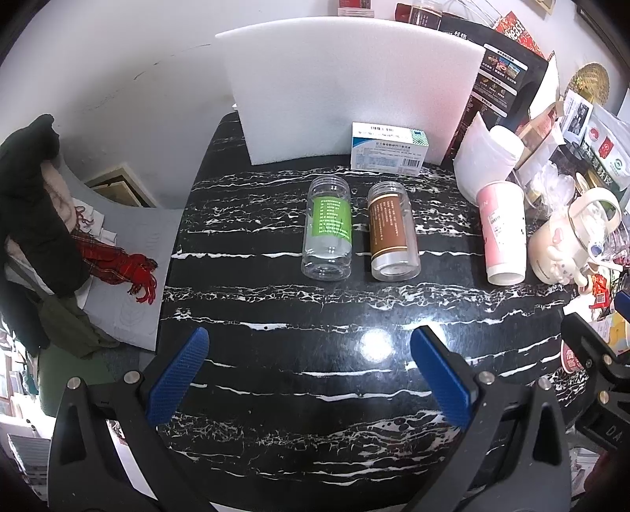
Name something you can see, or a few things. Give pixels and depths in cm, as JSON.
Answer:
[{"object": "brown-label jar", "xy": [392, 232], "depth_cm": 26.9}, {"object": "medicine box", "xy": [388, 148], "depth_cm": 33.9}, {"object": "white foam board", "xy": [347, 87], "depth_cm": 28.5}, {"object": "green-label jar", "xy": [328, 229], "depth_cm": 27.8}]

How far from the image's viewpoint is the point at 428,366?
9.2cm

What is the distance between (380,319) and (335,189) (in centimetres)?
17.5

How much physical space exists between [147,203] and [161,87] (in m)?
0.54

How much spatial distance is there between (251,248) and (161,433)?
1.041ft

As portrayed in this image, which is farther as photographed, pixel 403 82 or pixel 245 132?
pixel 245 132

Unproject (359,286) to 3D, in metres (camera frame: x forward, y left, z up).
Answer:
(0.307, -0.063, -0.044)

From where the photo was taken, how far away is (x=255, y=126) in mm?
351

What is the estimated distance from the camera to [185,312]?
305mm

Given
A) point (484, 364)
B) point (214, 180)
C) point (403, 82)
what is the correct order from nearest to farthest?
point (484, 364), point (403, 82), point (214, 180)

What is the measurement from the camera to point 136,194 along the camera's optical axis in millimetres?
768

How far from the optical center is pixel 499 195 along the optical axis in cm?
26.9

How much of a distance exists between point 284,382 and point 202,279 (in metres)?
0.18

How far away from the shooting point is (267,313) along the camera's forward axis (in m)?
0.30

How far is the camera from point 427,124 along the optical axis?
319 millimetres

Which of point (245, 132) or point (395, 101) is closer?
point (395, 101)

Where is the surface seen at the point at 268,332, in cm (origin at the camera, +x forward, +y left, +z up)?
(28.8, 5.2, -10.0)

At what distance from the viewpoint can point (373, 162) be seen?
1.223 ft
